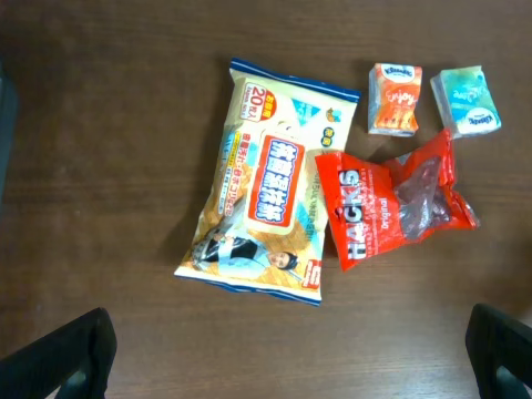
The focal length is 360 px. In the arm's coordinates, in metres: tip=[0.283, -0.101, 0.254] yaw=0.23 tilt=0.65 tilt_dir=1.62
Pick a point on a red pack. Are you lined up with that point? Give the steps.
Red pack: at (392, 201)
Spot straight below the gripper: (255, 285)
Offset right in the image ≈ 0.131 m
Offset up in the image ≈ 0.079 m
Image right, in the arm's axes = (cos(yaw), sin(yaw)) = (cos(0.23), sin(0.23)) = (0.974, 0.228)
Image up, in the arm's axes = (-sin(yaw), cos(yaw)) = (-0.228, 0.974)
Move = offset right * image right + offset up * image up = 0.131 * (0.974, 0.228) + 0.079 * (-0.228, 0.974) = (0.110, 0.107) m
Target = tip + move = (0.283, -0.101) + (0.110, 0.107) = (0.393, 0.006) m
Length of the move = sqrt(0.110^2 + 0.107^2) = 0.153 m
Lined up (within 0.02 m)? 0.153 >= 0.02, so no
